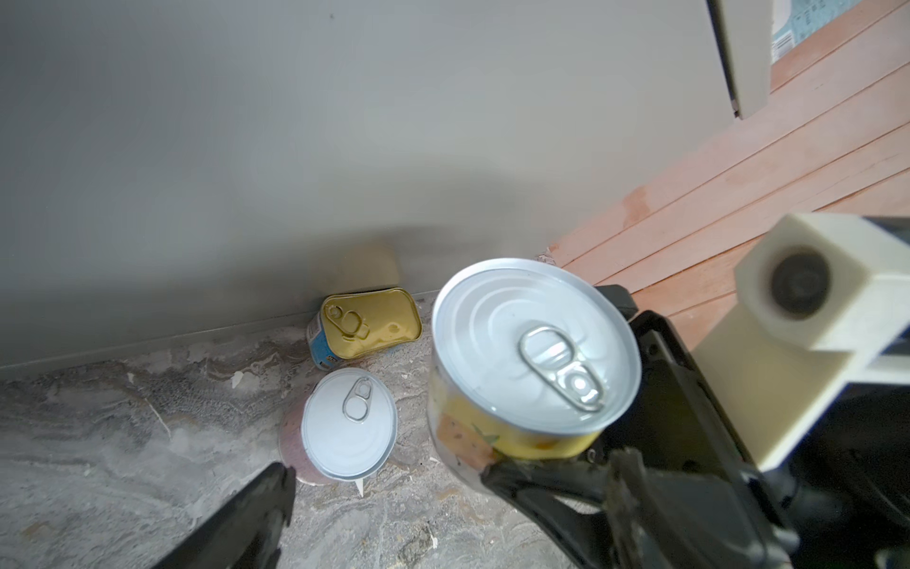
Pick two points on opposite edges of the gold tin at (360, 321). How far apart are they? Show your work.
Physical size ~ 10.7 cm
Edges: (306, 340), (414, 303)
Size in pixels = sqrt((414 - 306)**2 + (340 - 303)**2) = 114 px
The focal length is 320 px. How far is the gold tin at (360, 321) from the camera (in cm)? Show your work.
Depth = focal length * physical size / size in pixels = 320 * 10.7 / 114 = 30.0 cm
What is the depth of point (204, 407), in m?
0.24
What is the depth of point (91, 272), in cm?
14.1
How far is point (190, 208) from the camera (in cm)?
13.2
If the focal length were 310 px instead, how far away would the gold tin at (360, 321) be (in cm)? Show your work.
Depth = focal length * physical size / size in pixels = 310 * 10.7 / 114 = 29.1 cm
